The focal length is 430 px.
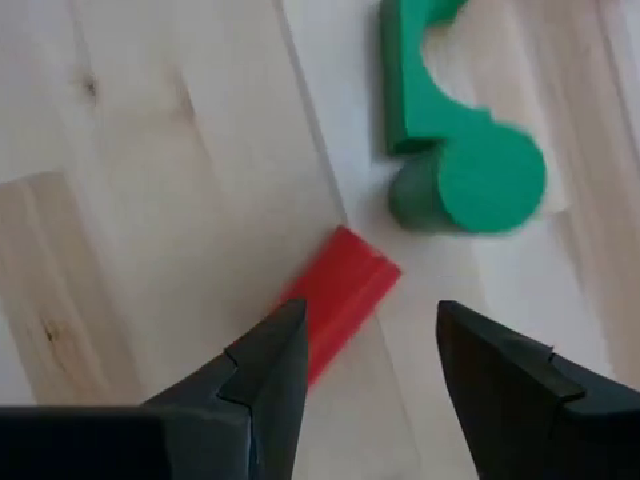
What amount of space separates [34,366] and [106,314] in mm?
33

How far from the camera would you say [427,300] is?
169 millimetres

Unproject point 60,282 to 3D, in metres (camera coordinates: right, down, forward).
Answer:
(-0.097, 0.016, 0.165)

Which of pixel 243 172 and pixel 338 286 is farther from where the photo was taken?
pixel 243 172

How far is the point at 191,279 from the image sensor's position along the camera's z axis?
166 millimetres

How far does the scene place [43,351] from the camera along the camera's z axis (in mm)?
165

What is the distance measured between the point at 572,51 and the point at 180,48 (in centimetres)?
15.3

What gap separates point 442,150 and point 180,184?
99 millimetres

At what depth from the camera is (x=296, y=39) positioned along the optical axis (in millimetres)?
164

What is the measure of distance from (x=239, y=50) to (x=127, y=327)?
0.370 ft

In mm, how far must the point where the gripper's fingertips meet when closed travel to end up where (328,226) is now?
64

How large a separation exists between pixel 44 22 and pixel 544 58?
0.190 metres

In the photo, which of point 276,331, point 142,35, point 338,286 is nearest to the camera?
point 276,331

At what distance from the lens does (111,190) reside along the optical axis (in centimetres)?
16.4

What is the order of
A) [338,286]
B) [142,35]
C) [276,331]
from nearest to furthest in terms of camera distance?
[276,331], [338,286], [142,35]

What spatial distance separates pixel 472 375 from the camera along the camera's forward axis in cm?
8.2

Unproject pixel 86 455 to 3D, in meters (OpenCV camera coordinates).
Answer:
(-0.020, 0.018, 0.037)

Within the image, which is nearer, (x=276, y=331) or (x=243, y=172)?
(x=276, y=331)

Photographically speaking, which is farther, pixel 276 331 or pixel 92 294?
pixel 92 294

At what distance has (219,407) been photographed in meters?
0.058

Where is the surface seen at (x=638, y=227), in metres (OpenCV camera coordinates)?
(0.130, -0.005, 0.170)

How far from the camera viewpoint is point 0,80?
162mm

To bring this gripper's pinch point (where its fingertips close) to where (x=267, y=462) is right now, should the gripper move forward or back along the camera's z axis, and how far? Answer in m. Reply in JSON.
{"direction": "back", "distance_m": 0.038}

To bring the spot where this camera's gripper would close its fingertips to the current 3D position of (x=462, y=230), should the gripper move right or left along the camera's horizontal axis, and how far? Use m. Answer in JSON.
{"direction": "right", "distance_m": 0.021}

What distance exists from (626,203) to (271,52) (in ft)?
0.503

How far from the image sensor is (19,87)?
0.162 meters

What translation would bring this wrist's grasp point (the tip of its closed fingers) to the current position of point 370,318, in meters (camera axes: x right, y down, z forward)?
(0.004, 0.012, 0.060)
